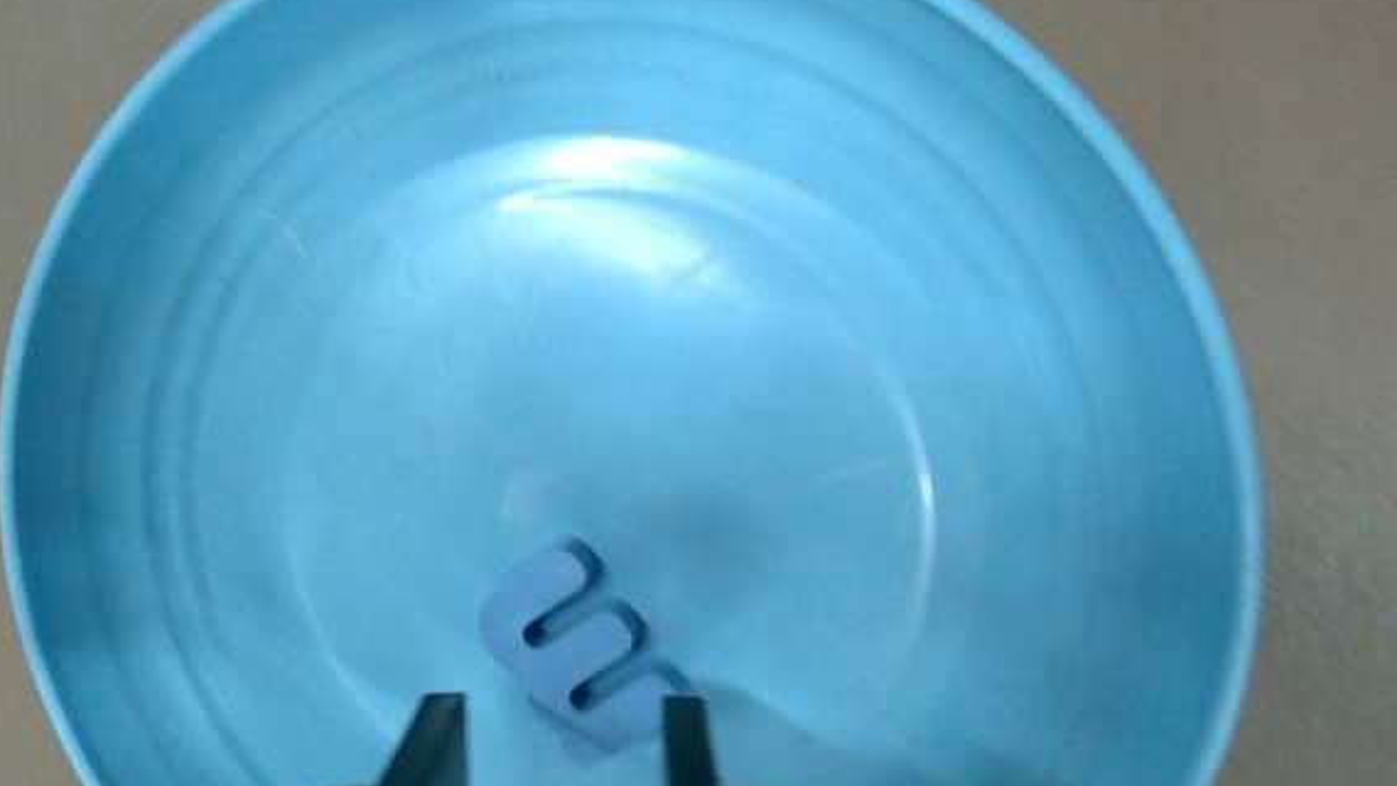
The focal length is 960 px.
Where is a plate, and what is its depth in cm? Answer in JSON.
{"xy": [1005, 271], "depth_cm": 14.0}
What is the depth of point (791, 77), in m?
0.141
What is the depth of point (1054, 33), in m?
0.146
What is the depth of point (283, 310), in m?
0.165
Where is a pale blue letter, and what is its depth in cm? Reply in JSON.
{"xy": [585, 649], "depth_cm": 16.9}
